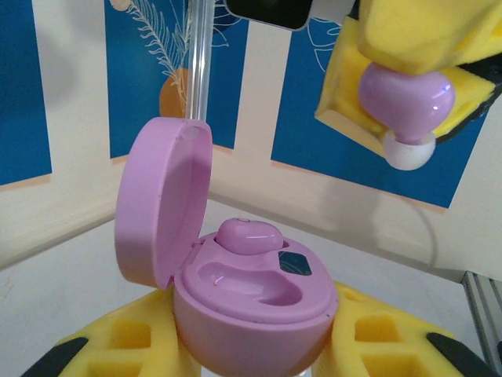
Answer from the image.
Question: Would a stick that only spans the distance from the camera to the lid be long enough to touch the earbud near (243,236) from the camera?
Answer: No

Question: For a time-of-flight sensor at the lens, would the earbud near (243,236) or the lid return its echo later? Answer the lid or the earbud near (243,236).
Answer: The earbud

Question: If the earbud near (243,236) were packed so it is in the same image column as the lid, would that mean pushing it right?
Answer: No

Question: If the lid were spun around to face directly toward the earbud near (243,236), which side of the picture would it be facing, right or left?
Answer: Right

